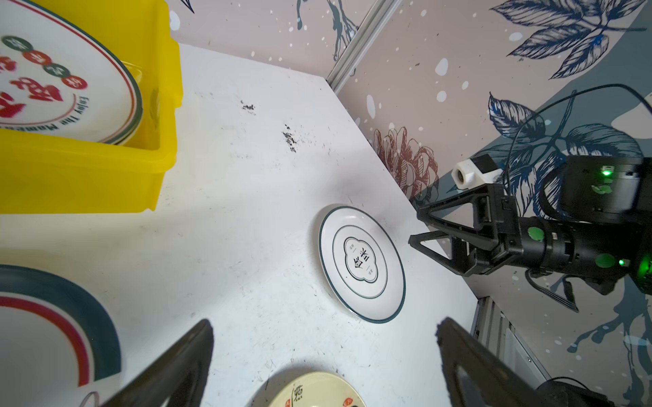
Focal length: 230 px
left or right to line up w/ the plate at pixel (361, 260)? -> For the plate at pixel (361, 260), it's right.
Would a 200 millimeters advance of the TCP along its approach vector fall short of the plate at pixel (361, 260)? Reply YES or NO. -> YES
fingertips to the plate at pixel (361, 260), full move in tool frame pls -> It's 65 millimeters right, 174 millimeters down and 241 millimeters forward in the gripper's frame.
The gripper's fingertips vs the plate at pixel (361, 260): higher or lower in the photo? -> The gripper's fingertips are lower in the photo.
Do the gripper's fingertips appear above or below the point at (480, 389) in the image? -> In the image, the gripper's fingertips are above the point at (480, 389).
